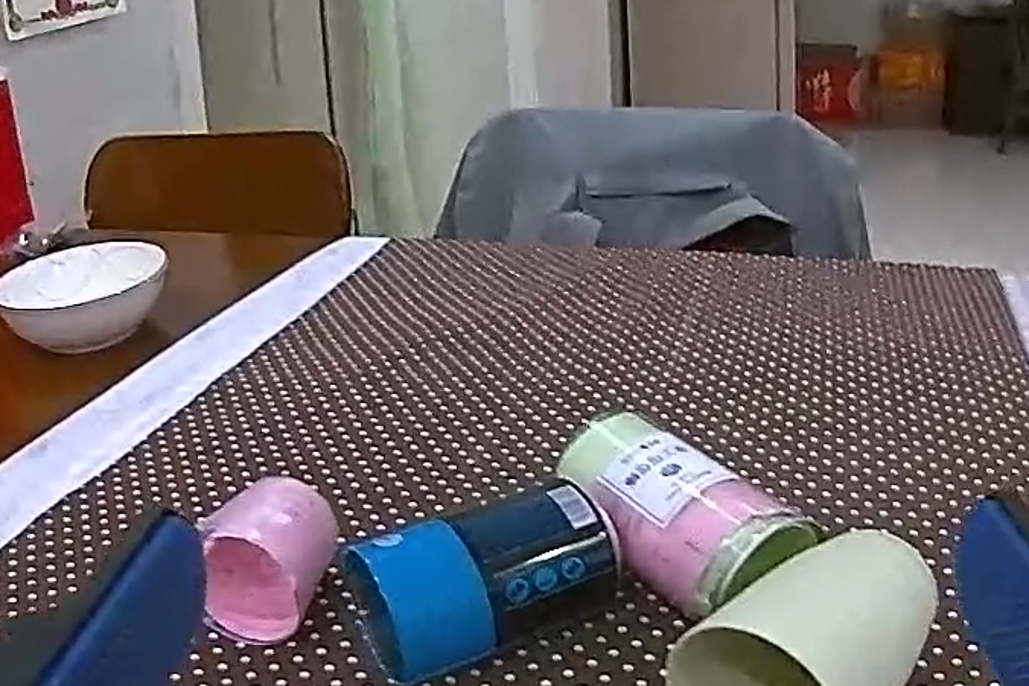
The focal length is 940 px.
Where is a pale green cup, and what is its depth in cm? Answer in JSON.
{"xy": [802, 656], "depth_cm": 29.0}
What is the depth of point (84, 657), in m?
0.078
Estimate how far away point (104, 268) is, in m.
0.812
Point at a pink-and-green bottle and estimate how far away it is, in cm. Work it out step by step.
Position in the image: (682, 516)
Edges: (630, 570), (717, 461)
Apparent span = sqrt((717 - 630)^2 + (570 - 461)^2) = 139 px
Physical span: about 6.5 cm
Distance = focal length * physical span / apparent span = 940 * 6.5 / 139 = 44.0 cm
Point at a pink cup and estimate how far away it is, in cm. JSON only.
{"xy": [267, 558], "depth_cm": 42.0}
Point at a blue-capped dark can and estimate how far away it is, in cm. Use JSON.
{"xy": [486, 578], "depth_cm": 37.2}
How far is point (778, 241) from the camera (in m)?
1.066
